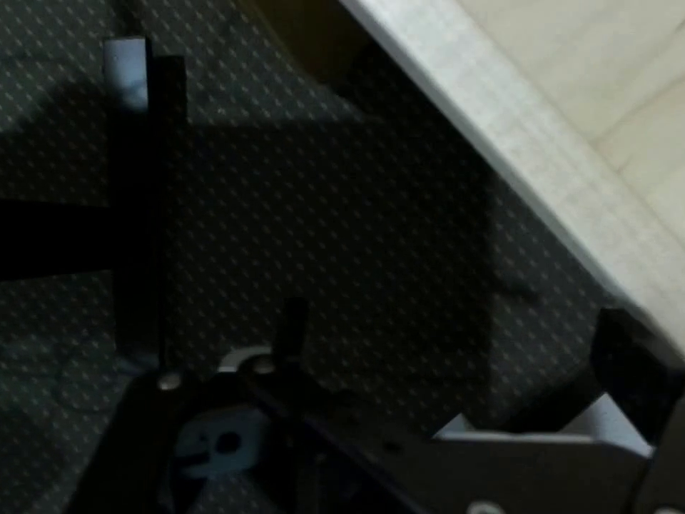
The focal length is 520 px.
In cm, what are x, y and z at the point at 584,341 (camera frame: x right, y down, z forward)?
(38.6, 13.5, 82.0)

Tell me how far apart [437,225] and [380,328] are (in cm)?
19.2

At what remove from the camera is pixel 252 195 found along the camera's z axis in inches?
34.29

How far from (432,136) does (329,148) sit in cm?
16.7

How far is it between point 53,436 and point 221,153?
0.58m

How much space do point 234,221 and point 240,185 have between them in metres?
0.06

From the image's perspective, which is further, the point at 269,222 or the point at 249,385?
the point at 269,222

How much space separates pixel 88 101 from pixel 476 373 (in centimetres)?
78.9

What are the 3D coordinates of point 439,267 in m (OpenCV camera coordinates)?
(0.158, 0.017, 0.841)

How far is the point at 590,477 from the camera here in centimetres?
8.6

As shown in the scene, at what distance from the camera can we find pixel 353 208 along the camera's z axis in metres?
0.85

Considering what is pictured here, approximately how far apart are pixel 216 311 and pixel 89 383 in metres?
0.26

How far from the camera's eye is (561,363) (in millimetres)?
827

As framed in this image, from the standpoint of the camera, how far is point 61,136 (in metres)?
0.91

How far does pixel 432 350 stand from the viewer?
85.1 cm

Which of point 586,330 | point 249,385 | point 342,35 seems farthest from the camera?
point 586,330

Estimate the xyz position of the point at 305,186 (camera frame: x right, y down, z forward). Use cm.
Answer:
(-6.0, -11.5, 85.9)

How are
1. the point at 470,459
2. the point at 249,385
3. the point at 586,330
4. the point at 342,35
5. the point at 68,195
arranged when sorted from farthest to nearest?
the point at 68,195 > the point at 586,330 > the point at 342,35 > the point at 249,385 > the point at 470,459

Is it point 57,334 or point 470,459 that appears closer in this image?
point 470,459

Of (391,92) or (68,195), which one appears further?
(68,195)

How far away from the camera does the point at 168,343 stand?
2.906 ft

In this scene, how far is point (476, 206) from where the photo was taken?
32.58 inches

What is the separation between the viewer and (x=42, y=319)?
0.93 metres
